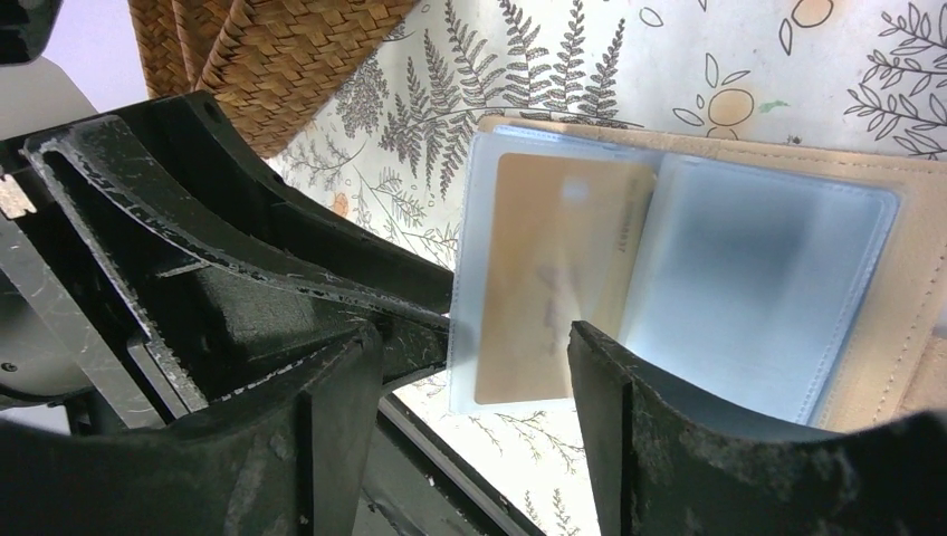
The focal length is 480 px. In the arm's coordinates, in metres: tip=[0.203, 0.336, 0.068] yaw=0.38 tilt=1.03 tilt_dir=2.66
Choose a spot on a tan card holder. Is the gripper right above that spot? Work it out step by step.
Tan card holder: at (876, 390)
Where the gripper would land: (504, 324)
Error right in the picture ≈ 0.090 m
Error up in the picture ≈ -0.010 m
Picture right, in the arm's axes = (cos(yaw), sin(yaw)) = (cos(0.38), sin(0.38)) = (0.929, 0.371)
Picture up, in the arm's axes = (-sin(yaw), cos(yaw)) = (-0.371, 0.929)
Move = error right × picture right + error up × picture up = 0.090 × (0.929, 0.371) + (-0.010) × (-0.371, 0.929) = (0.087, 0.024) m
Target = tip + move = (0.203, 0.336) + (0.087, 0.024) = (0.290, 0.360) m
Length of the move = √(0.087² + 0.024²) = 0.090 m
Lined up (within 0.02 m)? 0.090 ≥ 0.02, so no
